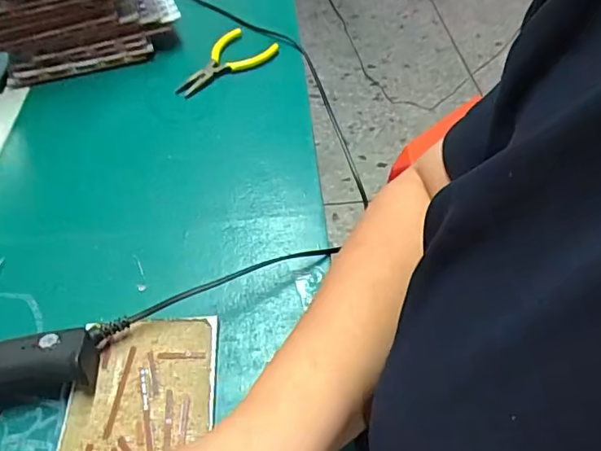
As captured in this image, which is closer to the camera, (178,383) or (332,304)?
(332,304)

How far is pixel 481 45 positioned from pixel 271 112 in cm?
191.0

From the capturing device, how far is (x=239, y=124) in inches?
20.66

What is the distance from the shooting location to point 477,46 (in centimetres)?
214.7

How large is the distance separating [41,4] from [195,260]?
343 millimetres

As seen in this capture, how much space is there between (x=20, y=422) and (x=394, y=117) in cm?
161.4

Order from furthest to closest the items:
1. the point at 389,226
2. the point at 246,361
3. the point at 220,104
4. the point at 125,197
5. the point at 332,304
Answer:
1. the point at 220,104
2. the point at 125,197
3. the point at 246,361
4. the point at 389,226
5. the point at 332,304

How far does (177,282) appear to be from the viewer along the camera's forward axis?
1.288ft

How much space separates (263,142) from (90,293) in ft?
0.70

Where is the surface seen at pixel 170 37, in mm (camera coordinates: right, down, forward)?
(-150, -217, 605)

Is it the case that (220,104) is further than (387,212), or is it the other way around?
(220,104)

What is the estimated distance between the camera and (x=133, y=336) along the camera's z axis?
35.3 centimetres

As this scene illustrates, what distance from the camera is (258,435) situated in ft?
0.69

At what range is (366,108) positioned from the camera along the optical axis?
1.83 m

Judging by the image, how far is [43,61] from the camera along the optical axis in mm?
578

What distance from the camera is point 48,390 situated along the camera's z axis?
1.093 ft

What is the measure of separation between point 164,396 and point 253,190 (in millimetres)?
192

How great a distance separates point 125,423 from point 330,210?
3.945ft

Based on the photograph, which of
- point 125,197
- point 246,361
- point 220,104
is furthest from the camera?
point 220,104

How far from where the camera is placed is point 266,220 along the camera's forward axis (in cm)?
43.2

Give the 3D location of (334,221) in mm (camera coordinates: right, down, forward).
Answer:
(95, -10, 1476)

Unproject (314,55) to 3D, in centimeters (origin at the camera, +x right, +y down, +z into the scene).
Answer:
(5.5, -66.0, 204.0)

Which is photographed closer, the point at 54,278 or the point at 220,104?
the point at 54,278
